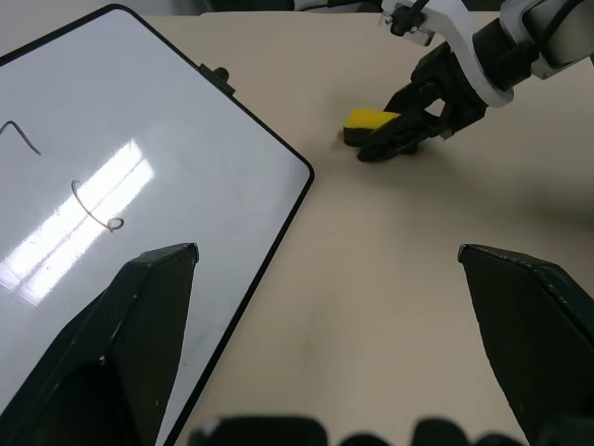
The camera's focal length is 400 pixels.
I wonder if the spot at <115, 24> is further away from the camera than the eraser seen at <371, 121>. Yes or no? no
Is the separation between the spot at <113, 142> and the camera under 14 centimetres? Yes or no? no
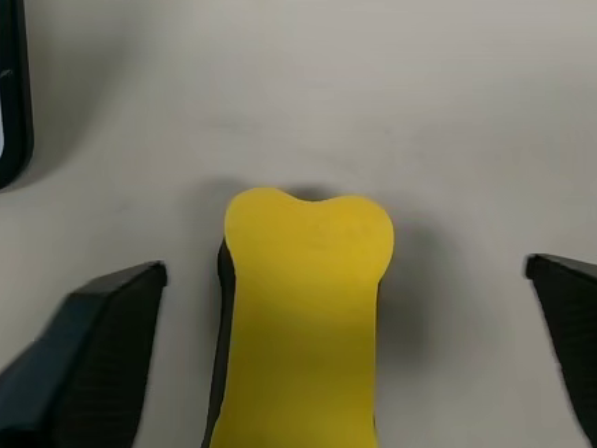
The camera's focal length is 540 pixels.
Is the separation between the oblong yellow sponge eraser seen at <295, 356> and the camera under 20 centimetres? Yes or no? yes
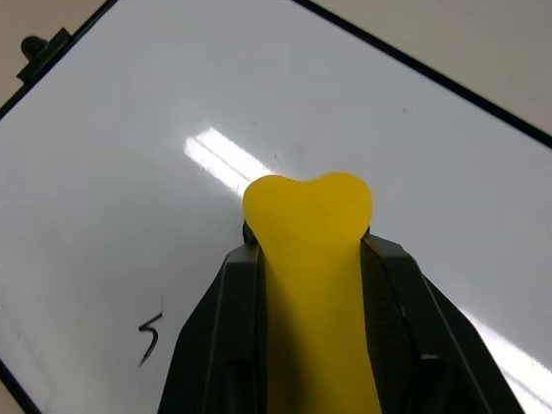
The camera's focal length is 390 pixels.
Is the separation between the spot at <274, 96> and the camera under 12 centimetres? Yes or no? no
